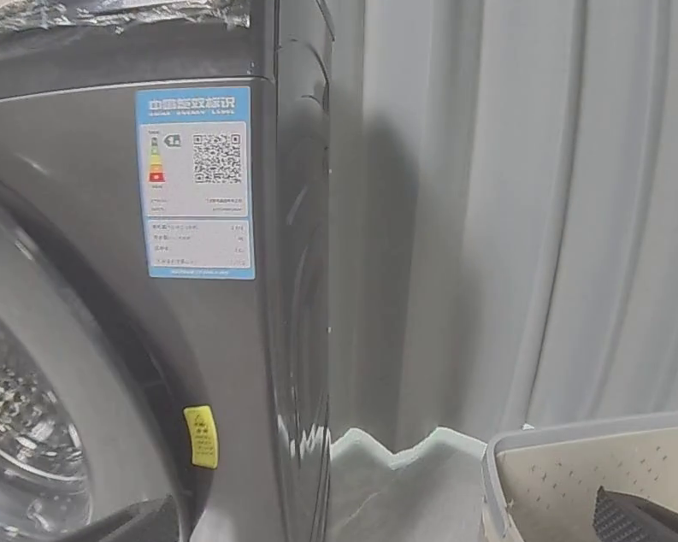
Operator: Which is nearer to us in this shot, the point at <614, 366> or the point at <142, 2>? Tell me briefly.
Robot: I'd say the point at <142, 2>.
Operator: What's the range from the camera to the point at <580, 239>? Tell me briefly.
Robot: Around 0.824 m.
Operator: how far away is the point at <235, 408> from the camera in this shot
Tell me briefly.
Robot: Close to 0.295 m.
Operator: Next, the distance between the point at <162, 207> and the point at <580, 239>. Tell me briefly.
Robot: It comes to 0.823 m.
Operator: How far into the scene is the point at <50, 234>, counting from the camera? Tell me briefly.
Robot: Maybe 0.263 m.
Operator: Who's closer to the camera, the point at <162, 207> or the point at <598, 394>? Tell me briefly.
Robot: The closer one is the point at <162, 207>.
